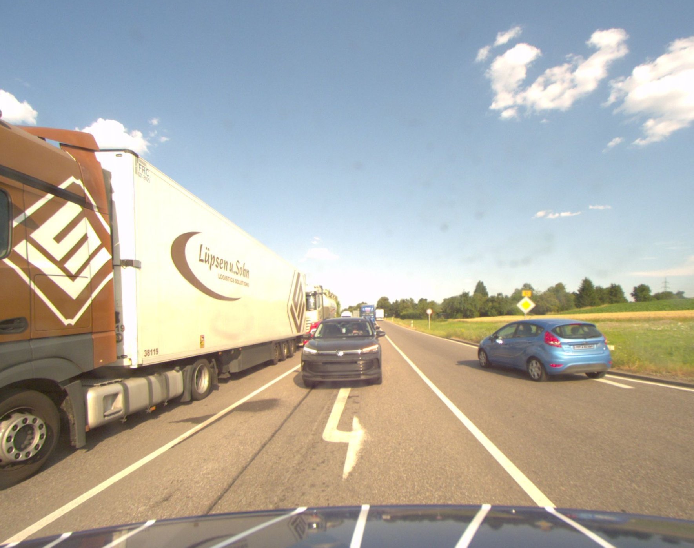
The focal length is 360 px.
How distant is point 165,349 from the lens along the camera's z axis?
586 centimetres

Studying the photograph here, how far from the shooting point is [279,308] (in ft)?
43.4

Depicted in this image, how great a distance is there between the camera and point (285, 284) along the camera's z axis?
14246 mm

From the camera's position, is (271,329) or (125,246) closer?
(125,246)

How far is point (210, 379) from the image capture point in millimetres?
7606

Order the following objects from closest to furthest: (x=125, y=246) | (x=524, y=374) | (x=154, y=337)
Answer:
(x=125, y=246) → (x=154, y=337) → (x=524, y=374)

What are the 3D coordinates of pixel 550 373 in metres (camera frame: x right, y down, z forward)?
(4.33, 2.11, 7.11)

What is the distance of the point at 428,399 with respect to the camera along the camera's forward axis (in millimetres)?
6871

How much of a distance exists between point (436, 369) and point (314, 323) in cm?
1029

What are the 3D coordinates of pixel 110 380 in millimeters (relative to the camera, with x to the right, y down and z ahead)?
(-3812, 1755, 5824)

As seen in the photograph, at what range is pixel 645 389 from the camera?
7071mm

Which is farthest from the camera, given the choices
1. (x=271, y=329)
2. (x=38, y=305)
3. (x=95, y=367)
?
(x=271, y=329)

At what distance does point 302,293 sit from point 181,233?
36.8ft

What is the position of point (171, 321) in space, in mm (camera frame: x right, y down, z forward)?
(-2934, 821, 6129)

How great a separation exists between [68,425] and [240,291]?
5555mm

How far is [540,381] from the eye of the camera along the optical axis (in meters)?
8.25

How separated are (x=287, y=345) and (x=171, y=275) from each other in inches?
348

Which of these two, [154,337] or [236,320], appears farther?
[236,320]

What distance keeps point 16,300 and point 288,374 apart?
8200 mm

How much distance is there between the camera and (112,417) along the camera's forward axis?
15.2 feet

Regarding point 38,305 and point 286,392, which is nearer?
point 38,305

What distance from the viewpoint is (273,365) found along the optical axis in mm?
12353

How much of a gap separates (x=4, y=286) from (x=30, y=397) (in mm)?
1094
